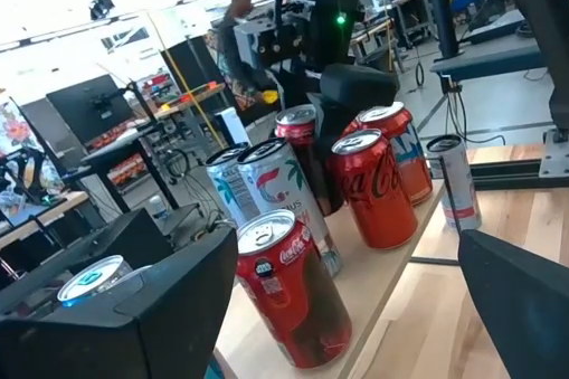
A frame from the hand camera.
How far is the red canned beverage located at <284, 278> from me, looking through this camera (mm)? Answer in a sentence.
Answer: The distance from the camera to the red canned beverage located at <284, 278> is 255 mm.
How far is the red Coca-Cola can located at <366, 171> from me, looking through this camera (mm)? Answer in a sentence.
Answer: The distance from the camera to the red Coca-Cola can located at <366, 171> is 356 mm.
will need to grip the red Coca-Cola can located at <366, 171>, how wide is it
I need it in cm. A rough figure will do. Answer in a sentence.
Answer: A grasp on the red Coca-Cola can located at <366, 171> requires a jaw opening of about 6 cm.
